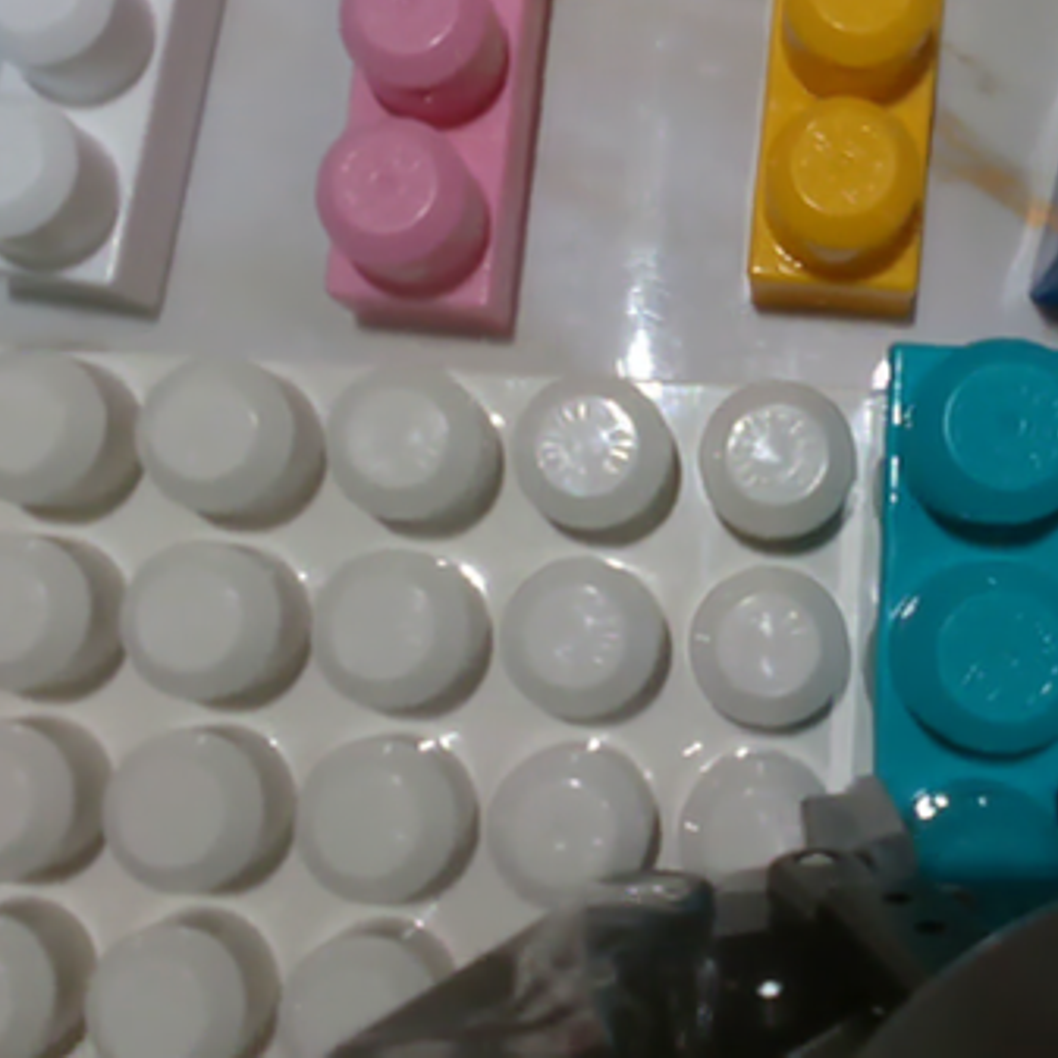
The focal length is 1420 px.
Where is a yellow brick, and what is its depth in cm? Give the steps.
Location: (855, 39)
Edge pixels: (765, 110), (931, 125)
Apparent span = sqrt((931 - 765)^2 + (125 - 110)^2) = 167 px
Physical span ≈ 3.1 cm
Distance = focal length * physical span / apparent span = 1420 * 3.1 / 167 = 26.4 cm
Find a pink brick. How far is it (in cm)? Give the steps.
Location: (422, 274)
Edge pixels: (351, 114), (532, 134)
Apparent span = sqrt((532 - 351)^2 + (134 - 114)^2) = 182 px
Physical span ≈ 3.3 cm
Distance = focal length * physical span / apparent span = 1420 * 3.3 / 182 = 25.7 cm
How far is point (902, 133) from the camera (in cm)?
24.4
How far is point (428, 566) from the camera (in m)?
0.245
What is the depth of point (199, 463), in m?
0.238
